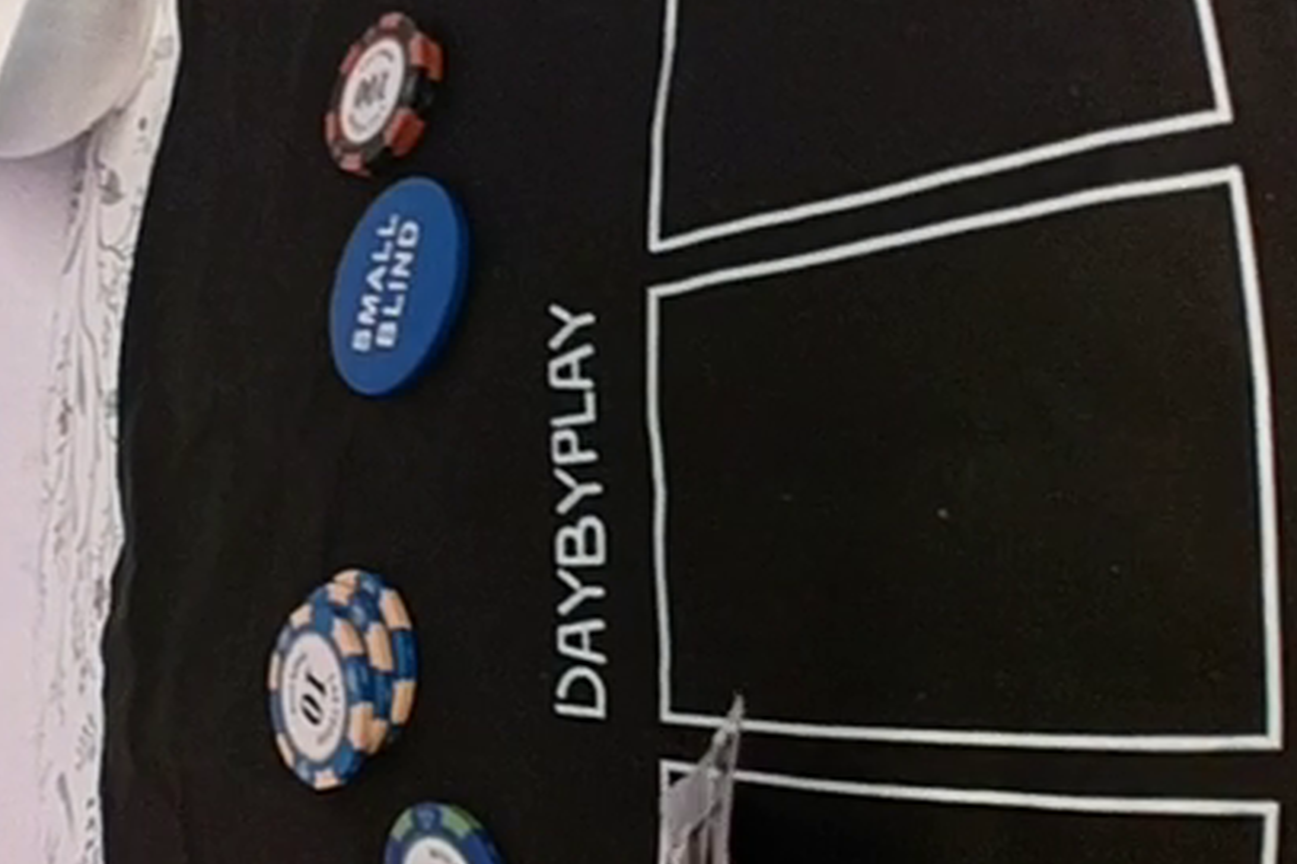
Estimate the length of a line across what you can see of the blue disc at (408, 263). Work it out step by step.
Physical span ≈ 4.9 cm
Edges: (357, 393), (441, 183)
Apparent span = √((441 - 357)² + (393 - 183)²) = 226 px
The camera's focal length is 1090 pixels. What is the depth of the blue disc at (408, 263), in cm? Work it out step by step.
Depth = focal length · physical span / apparent span = 1090 · 4.9 / 226 = 23.6 cm
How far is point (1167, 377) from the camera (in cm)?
12.4
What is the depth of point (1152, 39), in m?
0.13
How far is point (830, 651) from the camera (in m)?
0.15
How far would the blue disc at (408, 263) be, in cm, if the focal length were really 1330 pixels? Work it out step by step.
Depth = focal length · physical span / apparent span = 1330 · 4.9 / 226 = 28.8 cm
